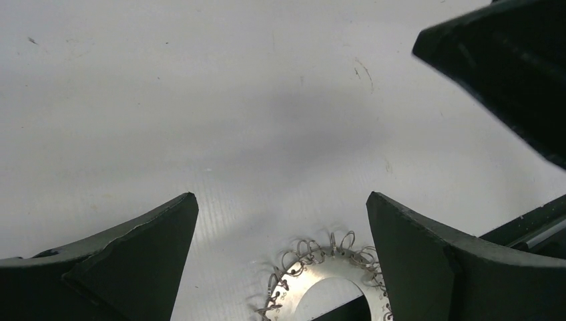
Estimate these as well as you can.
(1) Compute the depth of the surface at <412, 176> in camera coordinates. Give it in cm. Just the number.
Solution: 34.0
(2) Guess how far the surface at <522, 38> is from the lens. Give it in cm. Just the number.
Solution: 10.3
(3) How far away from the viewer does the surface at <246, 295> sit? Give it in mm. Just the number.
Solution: 234
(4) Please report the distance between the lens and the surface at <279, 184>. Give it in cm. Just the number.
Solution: 26.7
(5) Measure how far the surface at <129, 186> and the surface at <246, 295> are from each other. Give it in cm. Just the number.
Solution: 12.6
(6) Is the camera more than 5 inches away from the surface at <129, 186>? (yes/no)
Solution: Yes.
